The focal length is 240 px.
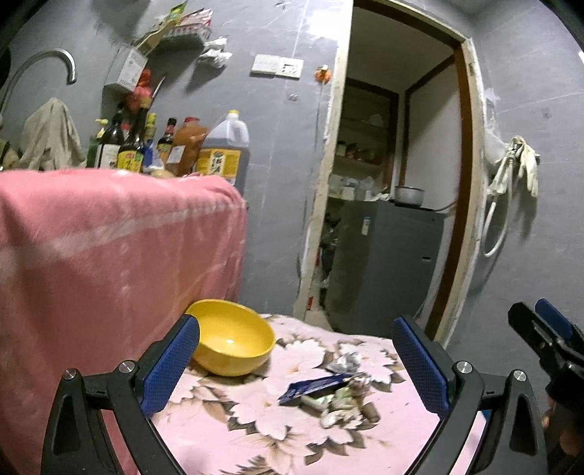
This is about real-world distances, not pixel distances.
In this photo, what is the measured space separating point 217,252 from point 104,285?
29.8 centimetres

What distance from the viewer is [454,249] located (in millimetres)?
906

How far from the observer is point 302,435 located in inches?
7.73

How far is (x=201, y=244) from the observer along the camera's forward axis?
300mm

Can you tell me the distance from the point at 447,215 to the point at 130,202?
1497 mm

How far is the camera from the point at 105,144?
1.509 feet

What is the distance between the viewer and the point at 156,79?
2.100 ft

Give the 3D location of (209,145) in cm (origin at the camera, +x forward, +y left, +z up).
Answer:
(56.3, 21.8, 24.4)

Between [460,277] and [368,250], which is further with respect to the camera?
[368,250]

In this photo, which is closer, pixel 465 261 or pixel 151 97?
pixel 151 97

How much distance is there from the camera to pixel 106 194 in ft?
0.327

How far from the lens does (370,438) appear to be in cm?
19.4

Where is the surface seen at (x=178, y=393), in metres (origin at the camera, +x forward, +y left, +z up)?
(0.218, 0.141, -0.190)

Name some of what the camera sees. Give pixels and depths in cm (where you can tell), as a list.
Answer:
- dark blue wrapper (316, 387): 26.2 cm
- pink flowered cloth (330, 452)
- yellow bowl (229, 342): 35.6 cm
- pink towel (100, 252): 9.5 cm

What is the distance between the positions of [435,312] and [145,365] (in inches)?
47.63

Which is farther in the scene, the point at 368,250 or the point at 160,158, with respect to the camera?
the point at 368,250

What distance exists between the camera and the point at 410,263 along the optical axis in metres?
1.193

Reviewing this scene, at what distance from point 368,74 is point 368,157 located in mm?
841
